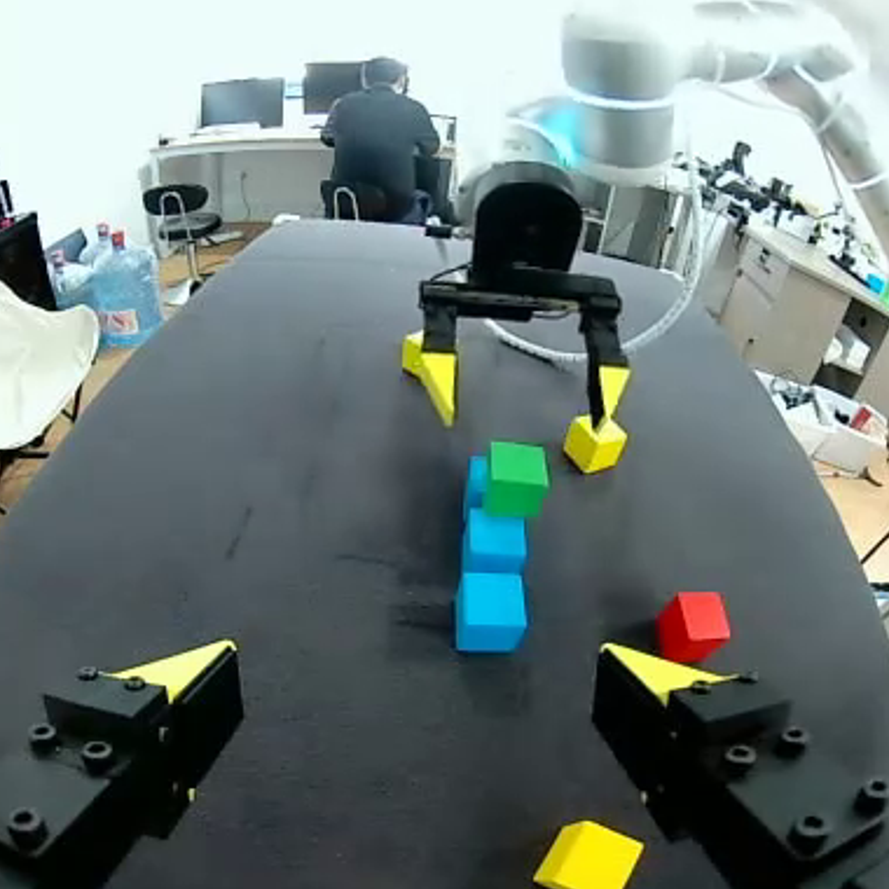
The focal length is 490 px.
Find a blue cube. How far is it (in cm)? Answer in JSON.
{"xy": [490, 600], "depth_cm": 23.2}
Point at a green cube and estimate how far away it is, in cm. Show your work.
Position in the image: (515, 471)
Endpoints: (514, 514), (521, 445)
Apparent size = √((521 − 514)² + (514 − 445)²) = 69 px
True size ≈ 3.8 cm
Distance = focal length × true size ÷ apparent size = 490 × 3.8 ÷ 69 = 27.0 cm
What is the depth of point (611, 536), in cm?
30.7
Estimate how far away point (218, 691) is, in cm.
9.2
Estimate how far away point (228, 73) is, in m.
2.172
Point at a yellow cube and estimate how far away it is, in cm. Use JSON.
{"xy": [593, 448], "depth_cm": 33.1}
